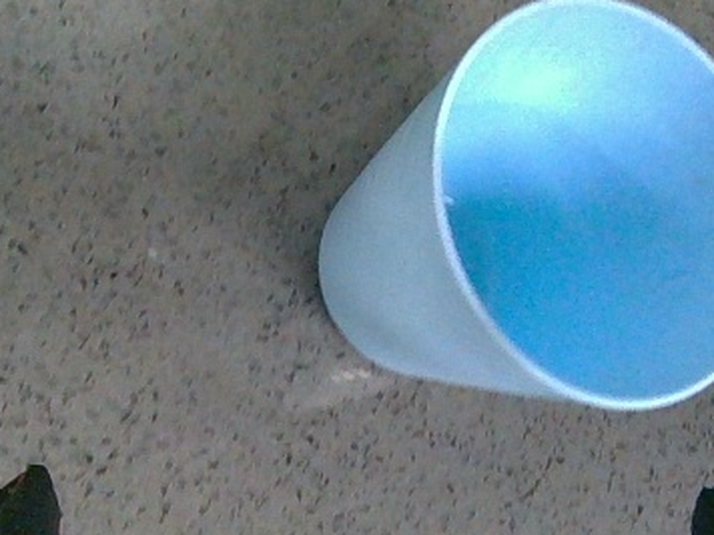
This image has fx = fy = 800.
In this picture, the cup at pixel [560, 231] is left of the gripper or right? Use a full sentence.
Horizontally, the cup at pixel [560, 231] is offset from the gripper to the right.
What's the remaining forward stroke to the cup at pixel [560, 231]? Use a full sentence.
Along the tool axis, the cup at pixel [560, 231] sits beyond the tool tip by 10.3 centimetres.
